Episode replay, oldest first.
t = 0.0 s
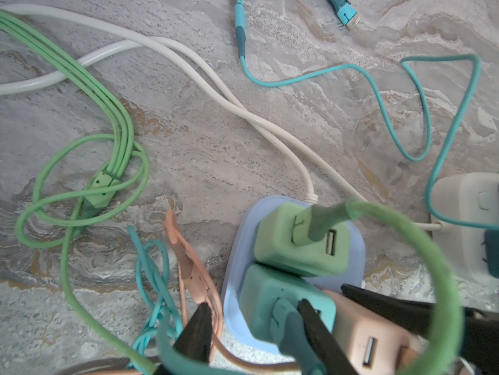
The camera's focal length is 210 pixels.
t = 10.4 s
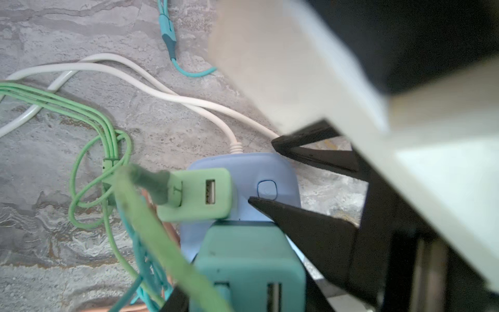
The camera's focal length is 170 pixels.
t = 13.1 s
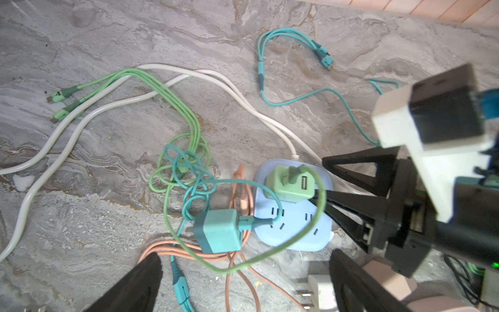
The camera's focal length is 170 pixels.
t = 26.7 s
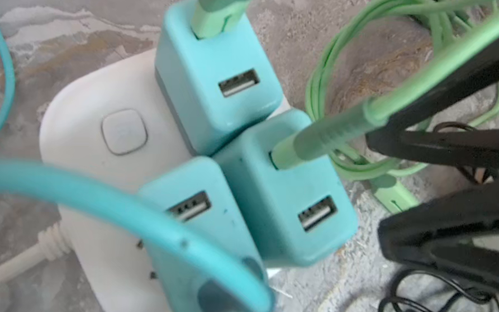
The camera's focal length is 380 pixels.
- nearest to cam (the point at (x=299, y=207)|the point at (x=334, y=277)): The point at (x=299, y=207).
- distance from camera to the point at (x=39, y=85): 17 centimeters.
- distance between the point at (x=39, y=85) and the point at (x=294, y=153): 13 centimeters.
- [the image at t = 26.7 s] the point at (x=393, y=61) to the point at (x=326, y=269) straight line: 12 centimeters.
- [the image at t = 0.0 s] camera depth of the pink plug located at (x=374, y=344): 9 centimeters.
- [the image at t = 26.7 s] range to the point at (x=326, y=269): 19 centimeters.
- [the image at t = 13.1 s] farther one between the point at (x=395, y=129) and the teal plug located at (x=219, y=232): The teal plug located at (x=219, y=232).
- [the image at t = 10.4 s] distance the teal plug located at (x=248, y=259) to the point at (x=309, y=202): 12 centimeters.
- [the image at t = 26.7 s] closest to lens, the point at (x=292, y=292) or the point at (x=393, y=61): The point at (x=292, y=292).
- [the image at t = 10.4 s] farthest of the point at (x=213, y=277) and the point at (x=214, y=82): The point at (x=214, y=82).
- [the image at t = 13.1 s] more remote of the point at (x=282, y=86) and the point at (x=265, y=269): The point at (x=282, y=86).
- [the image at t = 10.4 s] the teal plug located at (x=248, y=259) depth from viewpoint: 6 centimeters.
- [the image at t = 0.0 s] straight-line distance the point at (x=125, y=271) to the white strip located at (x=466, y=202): 29 centimeters.
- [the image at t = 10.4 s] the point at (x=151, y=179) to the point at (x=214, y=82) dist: 14 centimeters.
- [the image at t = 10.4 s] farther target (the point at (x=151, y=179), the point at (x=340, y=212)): The point at (x=340, y=212).
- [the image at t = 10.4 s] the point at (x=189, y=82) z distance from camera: 18 centimeters.
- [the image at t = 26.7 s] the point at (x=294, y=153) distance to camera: 10 centimeters.
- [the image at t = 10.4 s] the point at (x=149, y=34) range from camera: 19 centimeters.
